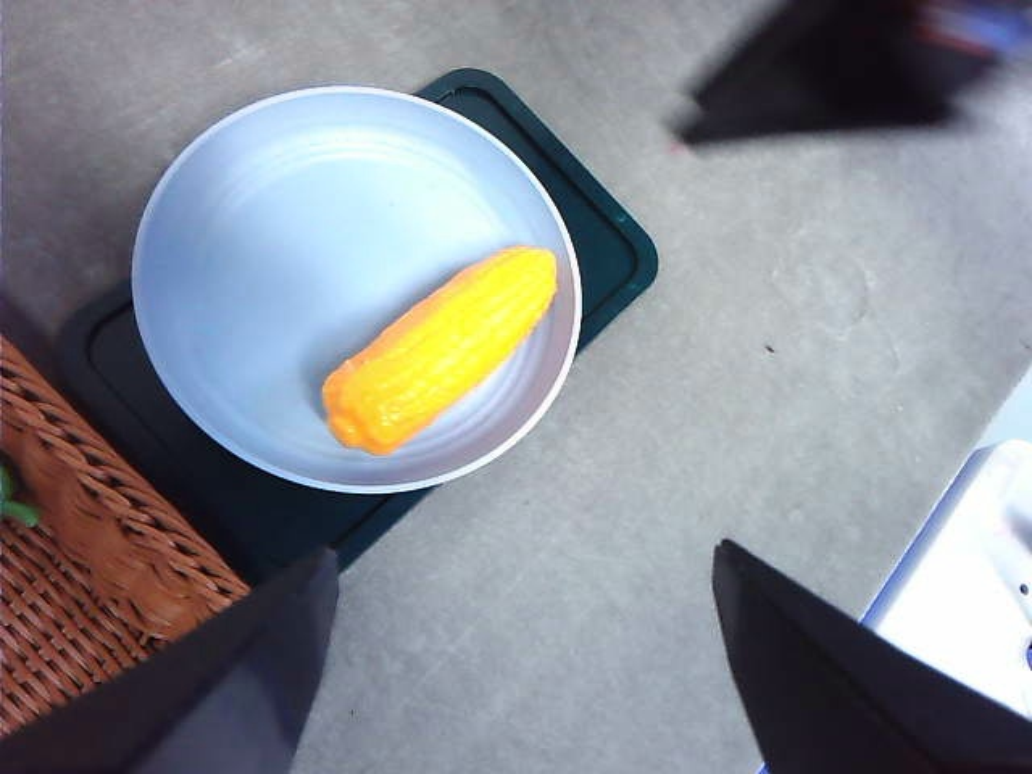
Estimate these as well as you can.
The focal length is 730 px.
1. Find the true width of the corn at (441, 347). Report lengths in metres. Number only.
0.048
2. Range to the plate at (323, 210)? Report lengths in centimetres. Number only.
37.8
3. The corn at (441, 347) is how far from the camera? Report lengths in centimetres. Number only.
33.6
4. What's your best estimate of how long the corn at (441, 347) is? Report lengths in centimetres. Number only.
14.2
